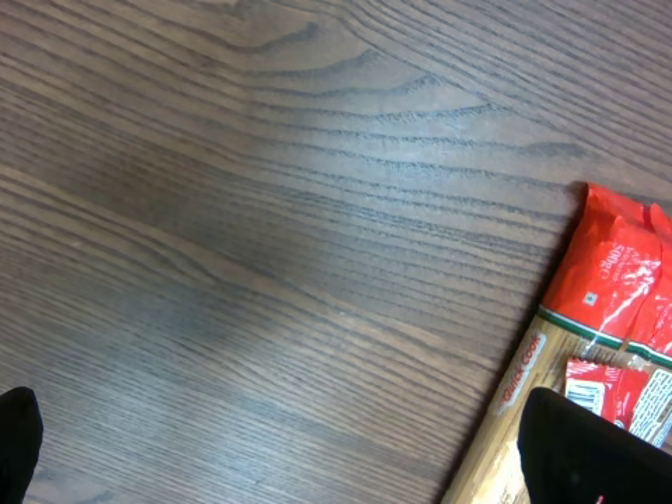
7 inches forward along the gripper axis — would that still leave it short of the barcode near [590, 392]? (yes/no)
no

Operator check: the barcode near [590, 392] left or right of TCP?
right

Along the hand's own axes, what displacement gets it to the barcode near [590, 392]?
right by 5.9 inches, down by 3.2 inches, forward by 3.6 inches

